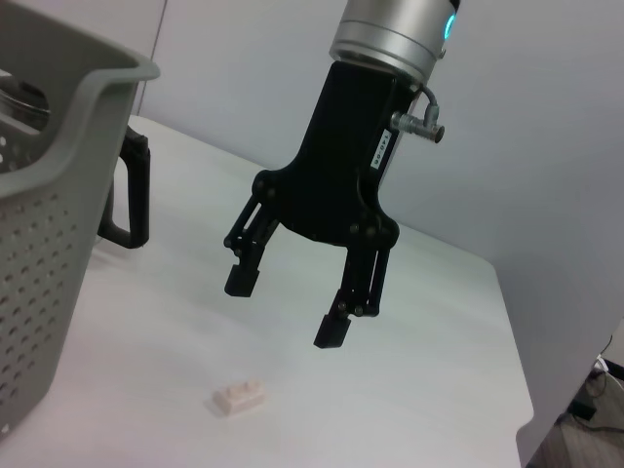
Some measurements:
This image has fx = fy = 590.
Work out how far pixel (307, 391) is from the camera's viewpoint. roughly 0.43 meters
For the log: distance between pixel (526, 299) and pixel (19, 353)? roughly 0.76 meters
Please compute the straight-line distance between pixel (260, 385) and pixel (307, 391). roughly 0.04 meters
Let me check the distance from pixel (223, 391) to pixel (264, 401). roughly 0.03 meters
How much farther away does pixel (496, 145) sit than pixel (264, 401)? roughly 0.42 meters
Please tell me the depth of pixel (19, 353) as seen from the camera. roughly 0.27 meters
